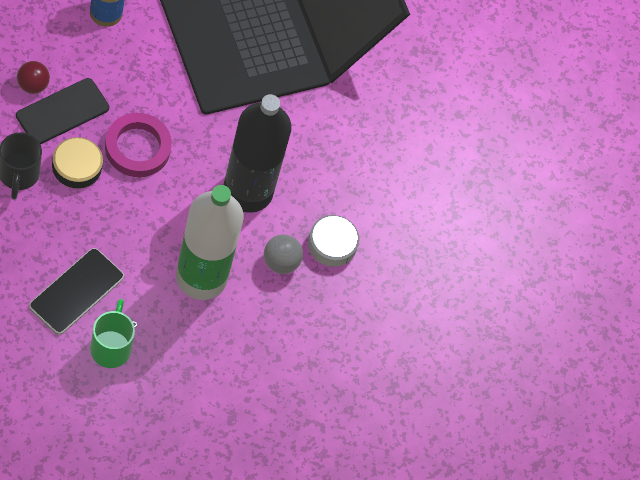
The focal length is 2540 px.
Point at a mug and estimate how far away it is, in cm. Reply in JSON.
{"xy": [20, 162], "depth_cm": 433.0}
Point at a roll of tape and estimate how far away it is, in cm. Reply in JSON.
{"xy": [130, 164], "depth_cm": 433.5}
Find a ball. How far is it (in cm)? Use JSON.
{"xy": [33, 77], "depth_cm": 434.9}
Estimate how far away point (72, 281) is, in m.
4.242
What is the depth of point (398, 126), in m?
4.470
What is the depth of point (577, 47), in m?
4.595
